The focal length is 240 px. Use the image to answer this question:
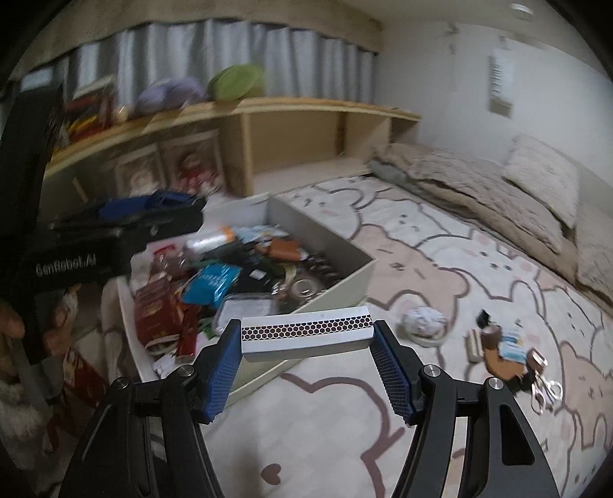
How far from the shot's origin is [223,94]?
40.1 cm

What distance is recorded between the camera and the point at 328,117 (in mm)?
957

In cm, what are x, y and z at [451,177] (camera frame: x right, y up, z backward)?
(50.9, 31.0, -69.3)

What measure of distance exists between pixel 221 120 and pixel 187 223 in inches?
22.33

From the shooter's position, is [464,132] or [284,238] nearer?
[284,238]

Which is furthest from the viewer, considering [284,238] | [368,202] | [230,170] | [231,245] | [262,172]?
[262,172]

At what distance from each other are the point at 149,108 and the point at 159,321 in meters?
0.402

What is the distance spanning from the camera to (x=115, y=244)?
2.77 inches

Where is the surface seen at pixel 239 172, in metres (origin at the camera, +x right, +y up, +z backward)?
(-0.188, 0.247, -0.592)

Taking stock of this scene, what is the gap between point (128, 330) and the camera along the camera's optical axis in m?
0.182

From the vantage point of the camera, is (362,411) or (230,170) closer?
(362,411)

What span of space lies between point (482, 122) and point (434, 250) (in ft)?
2.901

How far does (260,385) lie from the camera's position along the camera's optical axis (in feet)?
0.848

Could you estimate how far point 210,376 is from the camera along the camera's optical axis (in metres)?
0.069

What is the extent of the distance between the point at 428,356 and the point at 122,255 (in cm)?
38.1

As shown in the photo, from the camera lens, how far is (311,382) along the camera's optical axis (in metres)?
0.277

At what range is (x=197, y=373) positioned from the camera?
6.9cm
